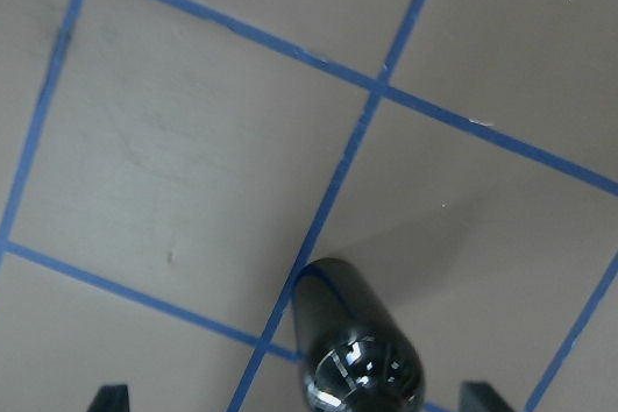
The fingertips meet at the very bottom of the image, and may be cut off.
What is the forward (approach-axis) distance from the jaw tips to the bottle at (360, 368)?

0.133 metres

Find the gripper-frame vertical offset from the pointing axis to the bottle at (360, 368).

0.049 metres down

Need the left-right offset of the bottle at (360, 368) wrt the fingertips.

0.049 metres right

